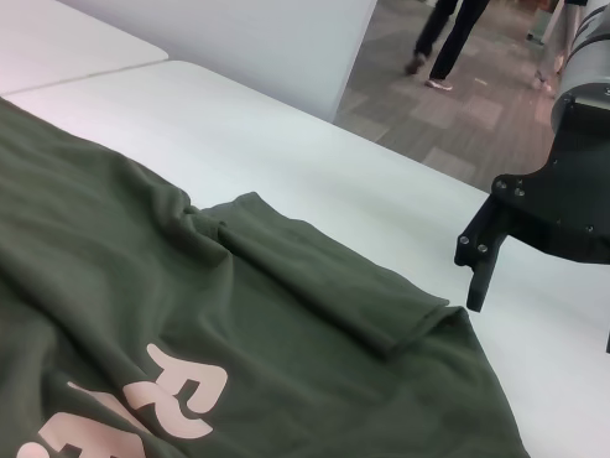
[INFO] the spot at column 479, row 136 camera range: 3.81 m
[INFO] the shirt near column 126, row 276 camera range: 0.45 m
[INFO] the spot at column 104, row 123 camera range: 0.65 m
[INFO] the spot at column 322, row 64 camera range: 0.90 m
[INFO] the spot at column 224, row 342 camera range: 0.41 m
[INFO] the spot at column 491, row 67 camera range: 5.65 m
